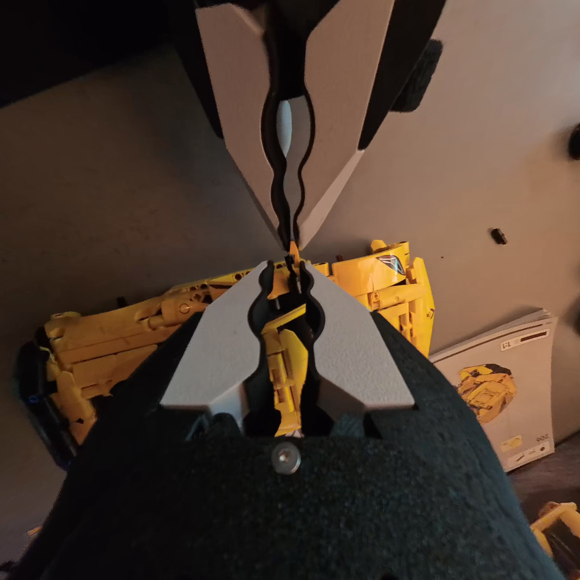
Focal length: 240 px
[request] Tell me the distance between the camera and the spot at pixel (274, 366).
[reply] around 13.9 cm
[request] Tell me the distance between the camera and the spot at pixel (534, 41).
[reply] around 17.8 cm
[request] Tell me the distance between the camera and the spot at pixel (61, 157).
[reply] around 15.4 cm
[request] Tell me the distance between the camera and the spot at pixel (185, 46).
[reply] around 9.0 cm
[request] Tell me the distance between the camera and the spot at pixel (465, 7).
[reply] around 16.6 cm
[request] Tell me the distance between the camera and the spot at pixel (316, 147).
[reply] around 10.0 cm
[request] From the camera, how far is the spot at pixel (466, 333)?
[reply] around 23.6 cm
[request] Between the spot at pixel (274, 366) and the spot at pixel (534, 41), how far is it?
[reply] around 29.7 cm
